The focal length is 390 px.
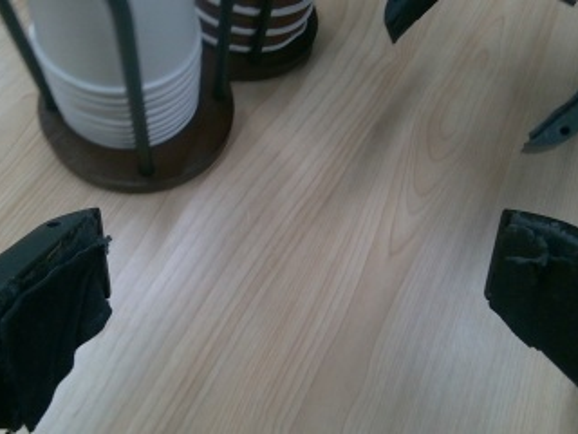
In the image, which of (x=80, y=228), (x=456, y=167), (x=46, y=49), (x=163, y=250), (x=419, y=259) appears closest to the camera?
(x=80, y=228)

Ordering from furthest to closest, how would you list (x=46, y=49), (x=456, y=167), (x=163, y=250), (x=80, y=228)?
(x=456, y=167) → (x=163, y=250) → (x=46, y=49) → (x=80, y=228)

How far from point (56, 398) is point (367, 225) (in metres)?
0.175

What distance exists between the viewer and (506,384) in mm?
209

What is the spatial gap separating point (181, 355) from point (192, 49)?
140 millimetres

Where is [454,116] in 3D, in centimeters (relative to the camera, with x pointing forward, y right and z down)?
(28.0, 11.3, -6.9)

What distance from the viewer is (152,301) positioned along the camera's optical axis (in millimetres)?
183

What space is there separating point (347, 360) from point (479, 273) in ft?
0.316

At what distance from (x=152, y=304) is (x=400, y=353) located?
0.125m

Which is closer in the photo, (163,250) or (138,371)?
(138,371)

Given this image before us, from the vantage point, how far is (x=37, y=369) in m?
0.063

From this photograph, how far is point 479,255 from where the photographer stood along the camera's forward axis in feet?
0.780

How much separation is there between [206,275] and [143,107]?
3.42 inches

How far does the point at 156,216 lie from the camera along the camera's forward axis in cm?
20.0

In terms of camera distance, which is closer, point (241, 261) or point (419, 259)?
point (241, 261)

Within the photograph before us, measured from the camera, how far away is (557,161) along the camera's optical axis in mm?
284

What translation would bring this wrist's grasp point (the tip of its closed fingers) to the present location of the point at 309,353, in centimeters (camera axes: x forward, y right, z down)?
(7.8, 0.9, 6.0)

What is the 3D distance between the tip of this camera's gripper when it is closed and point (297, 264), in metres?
0.097

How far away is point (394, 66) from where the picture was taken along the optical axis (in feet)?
0.943

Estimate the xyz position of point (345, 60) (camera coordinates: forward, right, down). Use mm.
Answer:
(278, 39, -110)

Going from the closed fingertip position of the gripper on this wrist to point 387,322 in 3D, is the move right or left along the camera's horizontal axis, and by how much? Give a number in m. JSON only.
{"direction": "right", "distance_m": 0.050}

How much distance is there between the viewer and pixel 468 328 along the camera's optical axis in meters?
0.217

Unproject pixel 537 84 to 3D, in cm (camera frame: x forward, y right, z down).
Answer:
(31.4, 18.9, -10.2)

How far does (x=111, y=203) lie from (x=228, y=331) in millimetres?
90

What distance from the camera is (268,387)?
18.0 centimetres

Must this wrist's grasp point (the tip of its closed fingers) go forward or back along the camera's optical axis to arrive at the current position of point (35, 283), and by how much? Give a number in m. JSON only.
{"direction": "back", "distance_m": 0.050}

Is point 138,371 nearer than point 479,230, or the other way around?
point 138,371
